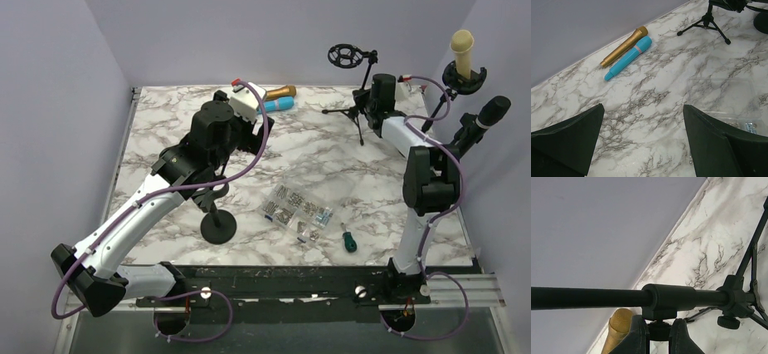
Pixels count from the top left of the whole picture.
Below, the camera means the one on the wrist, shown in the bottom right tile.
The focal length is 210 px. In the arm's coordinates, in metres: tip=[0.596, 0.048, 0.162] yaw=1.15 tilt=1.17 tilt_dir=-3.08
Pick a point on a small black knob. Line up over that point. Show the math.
Small black knob: at (659, 332)
Going straight down, the gripper lands at: (722, 320)
Gap right in the picture ≈ 0.025 m, after correcting for the viewing angle (in raw pixels, the point is left of the landing spot)
Gap up in the picture ≈ -0.003 m
Picture right, in the arm's axes = (cos(yaw), sin(yaw)) = (cos(1.15), sin(1.15)) = (0.408, 0.913)
Picture up, in the arm's axes = (-sin(yaw), cos(yaw)) = (-0.913, 0.408)
Move = gap right × picture right + gap up × picture up = 0.025 × (0.408, 0.913) + (-0.003) × (-0.913, 0.408) = (0.013, 0.022) m
Target = tip + move = (0.596, 0.048) + (0.013, 0.022) = (0.609, 0.070) m
Length of the move = √(0.013² + 0.022²) = 0.026 m
Lined up to begin with (within 0.02 m)? 0.026 ≥ 0.02, so no
